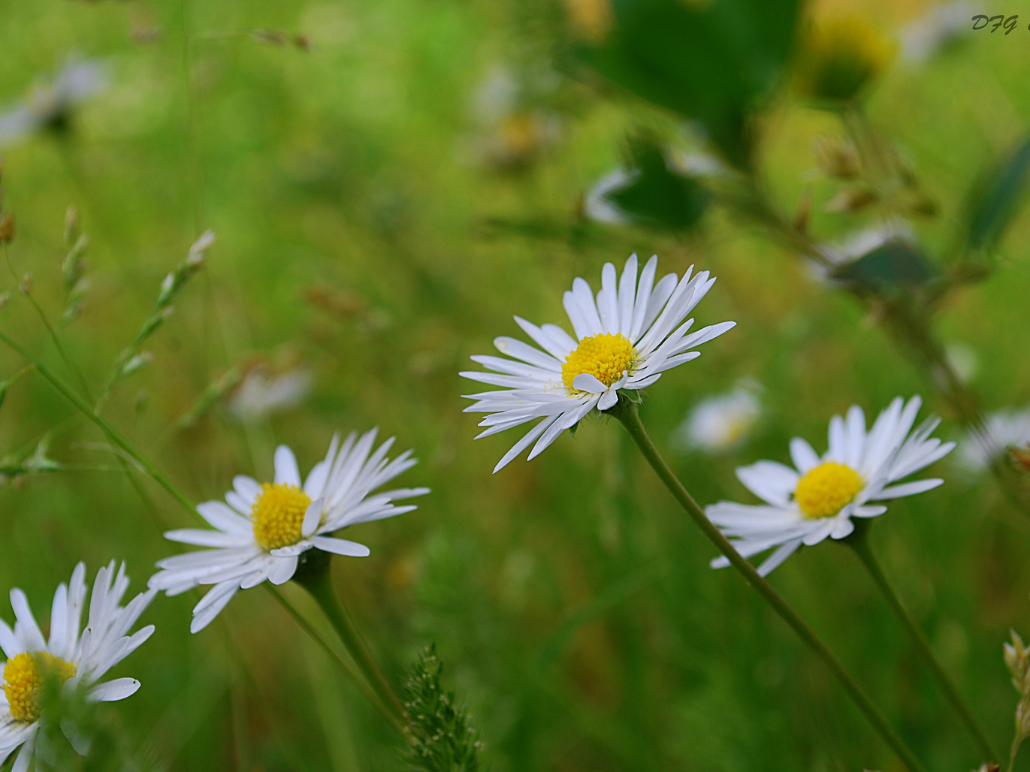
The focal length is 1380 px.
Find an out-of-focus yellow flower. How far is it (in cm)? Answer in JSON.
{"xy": [841, 58], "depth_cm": 16.8}
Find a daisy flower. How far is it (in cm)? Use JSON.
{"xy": [284, 520], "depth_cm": 13.4}
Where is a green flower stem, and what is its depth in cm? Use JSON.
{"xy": [768, 593], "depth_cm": 11.7}
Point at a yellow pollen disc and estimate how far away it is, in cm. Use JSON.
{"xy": [827, 490], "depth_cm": 13.3}
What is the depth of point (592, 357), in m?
0.13
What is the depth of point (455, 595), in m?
0.18
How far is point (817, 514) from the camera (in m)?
0.13
